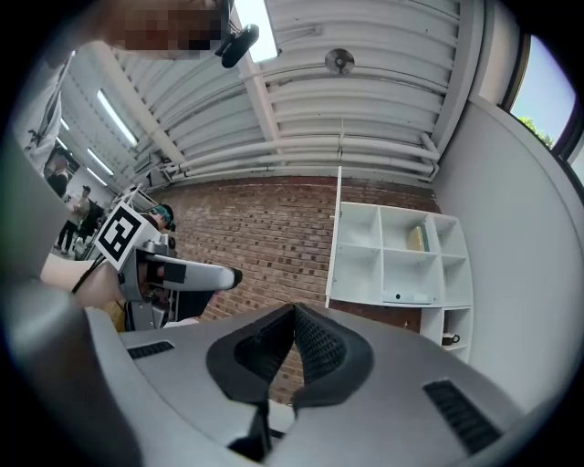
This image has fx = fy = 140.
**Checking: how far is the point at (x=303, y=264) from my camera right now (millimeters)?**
1187 millimeters

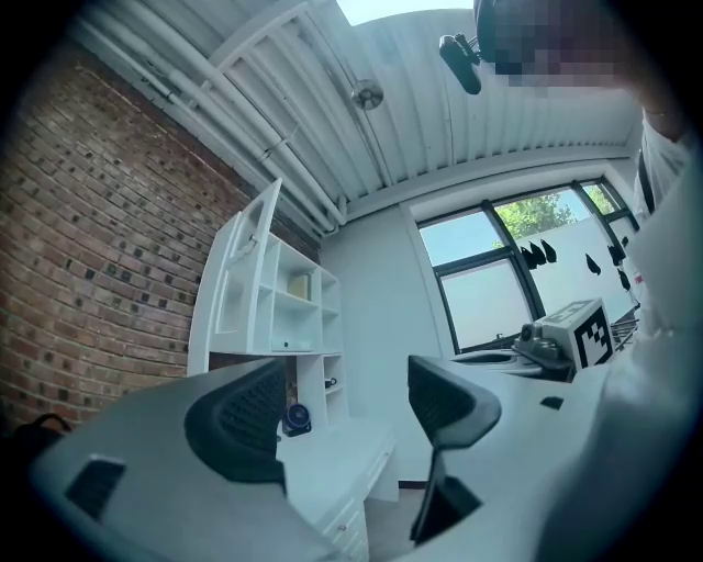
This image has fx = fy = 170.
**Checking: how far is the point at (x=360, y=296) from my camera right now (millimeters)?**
1665 millimeters

